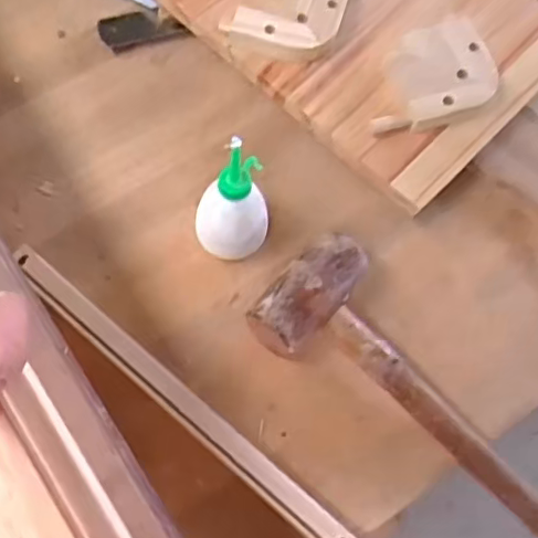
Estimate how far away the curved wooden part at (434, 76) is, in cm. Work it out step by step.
Edge pixels: (369, 124), (499, 81)
Actual size ≈ 12.5 cm
Apparent size = sqrt((499 - 369)^2 + (124 - 81)^2) = 137 px
Focal length ≈ 640 px
Depth = focal length * actual size / apparent size = 640 * 12.5 / 137 = 58.4 cm
